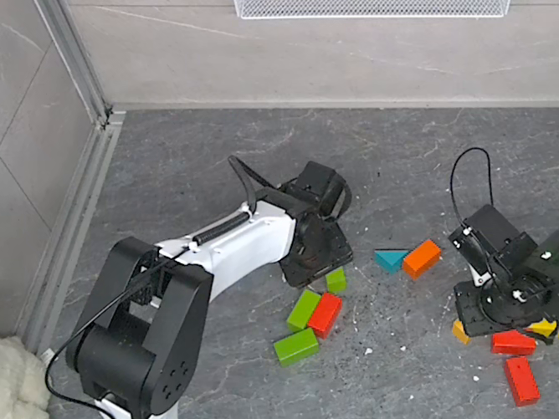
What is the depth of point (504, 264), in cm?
65.0
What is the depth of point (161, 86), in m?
1.235
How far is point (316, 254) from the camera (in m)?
0.824
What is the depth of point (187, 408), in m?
0.861
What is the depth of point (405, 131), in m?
1.195
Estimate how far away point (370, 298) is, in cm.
96.6
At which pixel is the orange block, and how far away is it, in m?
(423, 258), 0.981 m
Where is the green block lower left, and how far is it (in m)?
(289, 350), 0.887 m
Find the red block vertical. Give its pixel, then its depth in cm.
(523, 385), 86.9 cm
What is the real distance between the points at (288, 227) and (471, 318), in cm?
26.0
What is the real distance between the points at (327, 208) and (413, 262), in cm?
24.0
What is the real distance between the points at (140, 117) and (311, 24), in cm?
40.2
